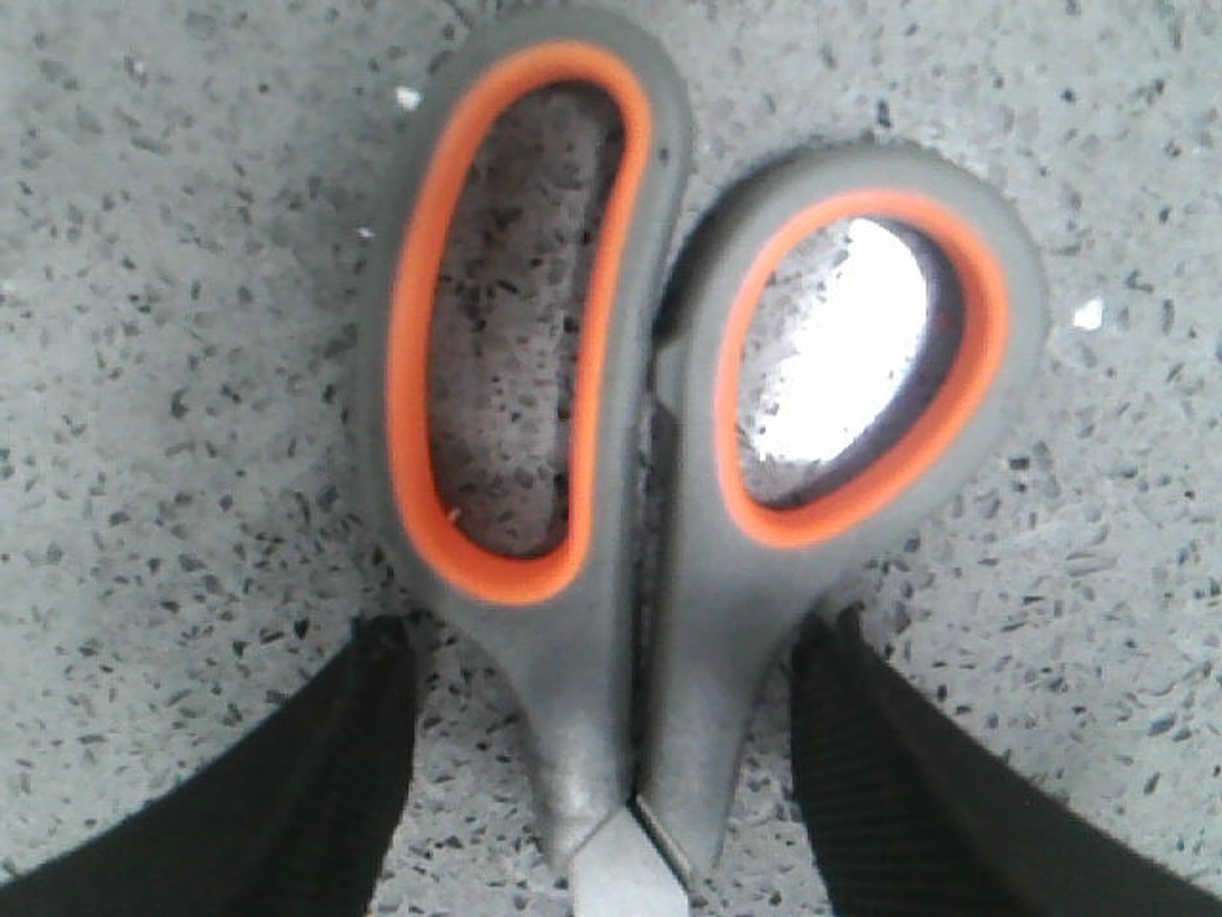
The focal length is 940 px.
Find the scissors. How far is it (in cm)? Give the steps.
Position in the image: (631, 812)
Edge pixels: (382, 287), (833, 584)
Size in the image = √((833 - 382)² + (584 - 287)²) = 540 px
Physical size ≈ 6.5 cm
Distance from the camera = focal length · physical size / size in the image = 940 · 6.5 / 540 = 11.3 cm
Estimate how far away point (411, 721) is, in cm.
10.8
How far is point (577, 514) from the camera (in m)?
0.115
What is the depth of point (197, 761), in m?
0.130
